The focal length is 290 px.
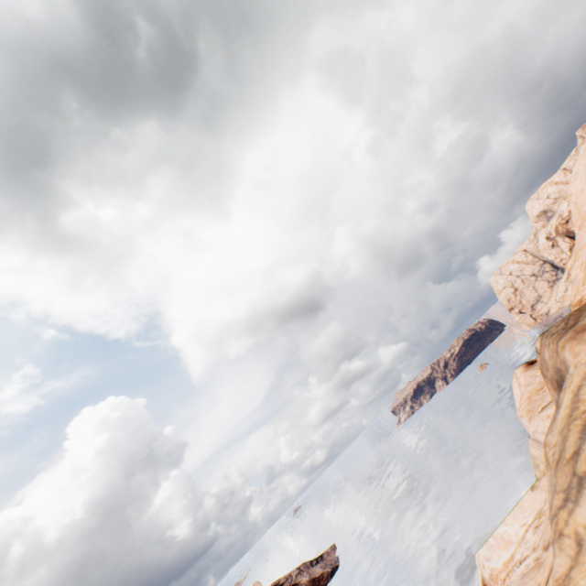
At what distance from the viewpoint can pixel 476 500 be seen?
190 feet

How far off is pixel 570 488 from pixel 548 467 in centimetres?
155

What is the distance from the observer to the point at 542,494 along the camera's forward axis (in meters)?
13.4

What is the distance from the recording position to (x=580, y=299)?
15.6 m

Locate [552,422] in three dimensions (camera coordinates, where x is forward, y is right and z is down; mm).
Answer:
(8641, 7655, 3821)

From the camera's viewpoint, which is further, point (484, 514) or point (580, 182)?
point (484, 514)

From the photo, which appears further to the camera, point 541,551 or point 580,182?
point 580,182

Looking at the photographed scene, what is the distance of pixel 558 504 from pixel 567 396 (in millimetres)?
3101

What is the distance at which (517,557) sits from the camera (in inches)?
500

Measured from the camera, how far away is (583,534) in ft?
18.5

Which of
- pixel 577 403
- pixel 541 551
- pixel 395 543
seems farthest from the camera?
pixel 395 543

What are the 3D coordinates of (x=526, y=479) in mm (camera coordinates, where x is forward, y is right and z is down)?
(50969, 40695, 32413)

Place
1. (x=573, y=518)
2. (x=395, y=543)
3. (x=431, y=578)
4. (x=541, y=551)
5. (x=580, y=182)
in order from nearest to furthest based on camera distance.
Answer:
(x=573, y=518) < (x=541, y=551) < (x=580, y=182) < (x=431, y=578) < (x=395, y=543)

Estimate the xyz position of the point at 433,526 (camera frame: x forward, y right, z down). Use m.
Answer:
(63.00, 30.22, 50.30)

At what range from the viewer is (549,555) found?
768 centimetres

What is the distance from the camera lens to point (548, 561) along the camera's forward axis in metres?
7.11

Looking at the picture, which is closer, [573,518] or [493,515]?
[573,518]

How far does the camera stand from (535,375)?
22.5 meters

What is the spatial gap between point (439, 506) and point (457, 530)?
544 inches

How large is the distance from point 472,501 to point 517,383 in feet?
157

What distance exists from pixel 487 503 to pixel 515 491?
6.34 meters

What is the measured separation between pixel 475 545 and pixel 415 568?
1574cm

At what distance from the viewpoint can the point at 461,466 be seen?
75.6 metres
